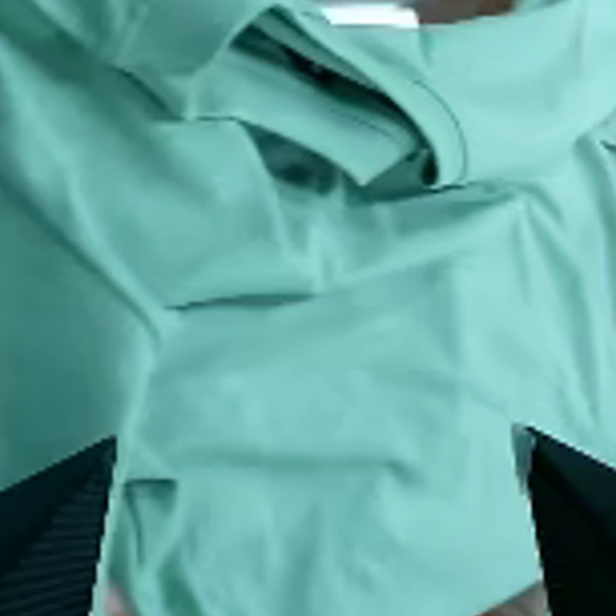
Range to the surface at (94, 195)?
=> 30 centimeters.
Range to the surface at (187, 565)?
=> 34 centimeters.
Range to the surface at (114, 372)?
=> 31 centimeters.
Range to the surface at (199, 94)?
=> 32 centimeters.
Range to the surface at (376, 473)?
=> 42 centimeters.
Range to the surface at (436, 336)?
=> 45 centimeters.
